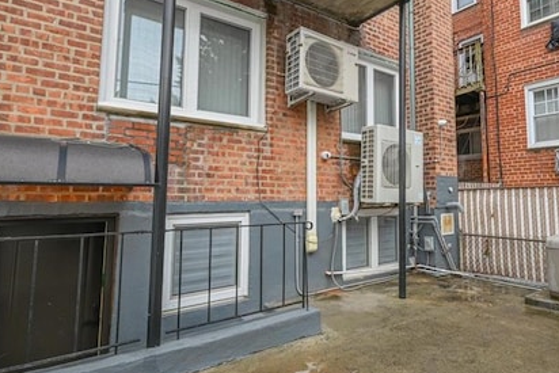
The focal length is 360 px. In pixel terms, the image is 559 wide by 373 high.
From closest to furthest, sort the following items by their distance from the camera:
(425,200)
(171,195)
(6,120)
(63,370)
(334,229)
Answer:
(63,370) < (6,120) < (171,195) < (334,229) < (425,200)

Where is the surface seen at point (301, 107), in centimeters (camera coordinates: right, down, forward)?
(31, -101, 452)

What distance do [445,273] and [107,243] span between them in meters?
4.60

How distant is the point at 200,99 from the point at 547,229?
506cm

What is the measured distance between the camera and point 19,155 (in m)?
2.53

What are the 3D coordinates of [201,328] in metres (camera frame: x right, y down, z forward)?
(-0.70, 1.34, 3.68)

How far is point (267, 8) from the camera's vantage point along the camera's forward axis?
4.31m

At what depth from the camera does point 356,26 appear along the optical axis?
5.08 meters

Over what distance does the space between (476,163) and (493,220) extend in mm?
4277

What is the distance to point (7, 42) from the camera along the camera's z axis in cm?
312

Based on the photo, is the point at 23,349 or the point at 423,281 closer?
the point at 23,349

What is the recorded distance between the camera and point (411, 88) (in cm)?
575

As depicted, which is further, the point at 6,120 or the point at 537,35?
the point at 537,35

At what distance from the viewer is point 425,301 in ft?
13.7

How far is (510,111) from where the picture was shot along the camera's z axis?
752 centimetres

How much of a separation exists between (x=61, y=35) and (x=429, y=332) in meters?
4.18

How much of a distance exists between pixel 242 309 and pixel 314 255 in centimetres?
108

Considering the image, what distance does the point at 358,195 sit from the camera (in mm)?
4853

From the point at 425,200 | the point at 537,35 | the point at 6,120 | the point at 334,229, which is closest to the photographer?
the point at 6,120

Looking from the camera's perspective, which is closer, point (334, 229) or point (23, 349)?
point (23, 349)

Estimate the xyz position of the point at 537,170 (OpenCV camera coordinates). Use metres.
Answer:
(5.48, -0.34, 6.93)

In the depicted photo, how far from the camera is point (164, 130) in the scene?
2701 millimetres

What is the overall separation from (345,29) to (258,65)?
64.9 inches
